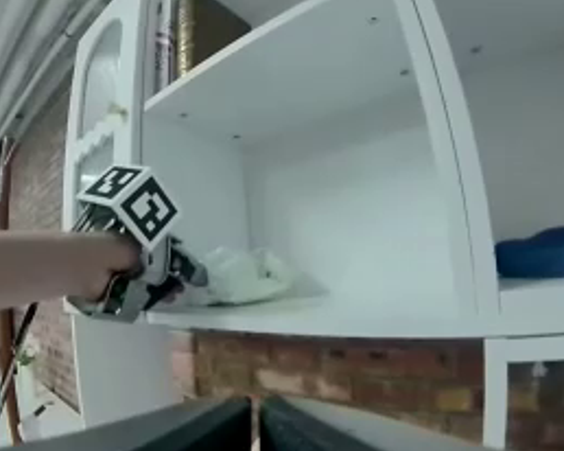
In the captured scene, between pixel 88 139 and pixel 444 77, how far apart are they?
1.935 ft

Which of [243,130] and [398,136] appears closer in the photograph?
[398,136]

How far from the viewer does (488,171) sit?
1.356 feet

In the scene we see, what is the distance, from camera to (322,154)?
1.850 ft

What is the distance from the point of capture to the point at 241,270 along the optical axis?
0.473 m

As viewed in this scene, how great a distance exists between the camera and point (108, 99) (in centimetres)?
53.3

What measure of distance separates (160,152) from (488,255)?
458mm

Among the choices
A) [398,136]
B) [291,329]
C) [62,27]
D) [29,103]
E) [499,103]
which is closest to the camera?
[291,329]

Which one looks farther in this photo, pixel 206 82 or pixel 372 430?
pixel 206 82

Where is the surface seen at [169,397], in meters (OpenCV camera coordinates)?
(-0.273, 0.427, 0.730)

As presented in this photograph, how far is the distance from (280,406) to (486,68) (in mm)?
514

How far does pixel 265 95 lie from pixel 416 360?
48.6 cm

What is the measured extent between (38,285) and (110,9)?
2.081 ft

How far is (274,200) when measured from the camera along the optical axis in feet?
2.017

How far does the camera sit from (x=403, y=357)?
526 millimetres

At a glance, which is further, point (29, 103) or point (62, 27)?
point (29, 103)

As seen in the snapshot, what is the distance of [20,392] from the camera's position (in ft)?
4.346

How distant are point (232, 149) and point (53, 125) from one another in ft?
5.568

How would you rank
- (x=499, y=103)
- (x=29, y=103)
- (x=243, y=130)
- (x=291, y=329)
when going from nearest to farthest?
(x=291, y=329)
(x=499, y=103)
(x=243, y=130)
(x=29, y=103)

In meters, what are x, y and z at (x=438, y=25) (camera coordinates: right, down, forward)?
(0.131, -0.163, 0.239)

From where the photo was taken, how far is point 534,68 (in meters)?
0.379

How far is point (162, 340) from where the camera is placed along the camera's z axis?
74.6 cm

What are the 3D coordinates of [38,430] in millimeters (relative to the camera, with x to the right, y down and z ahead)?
(-643, 552, 658)
